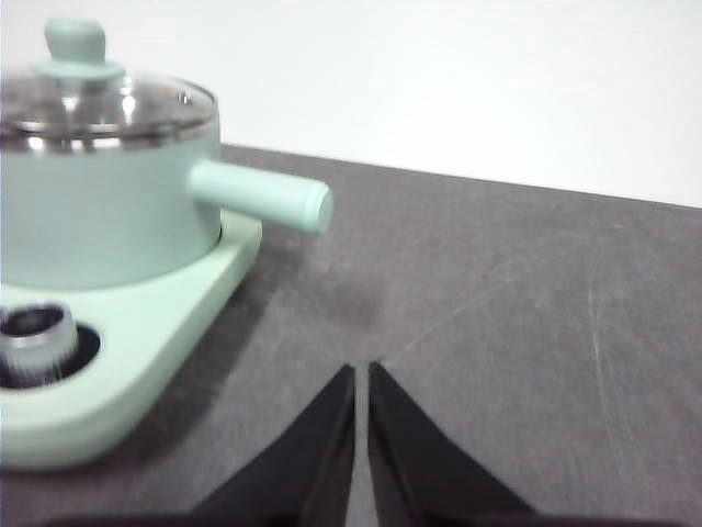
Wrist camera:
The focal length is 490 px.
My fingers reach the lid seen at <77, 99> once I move 6 in to the left, 2 in up and 7 in forward.
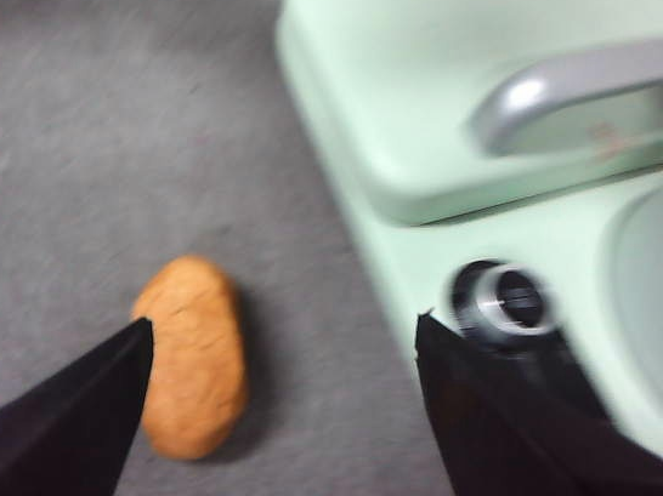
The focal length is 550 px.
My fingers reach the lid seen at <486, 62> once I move 4 in to the right, 1 in up and 7 in forward.
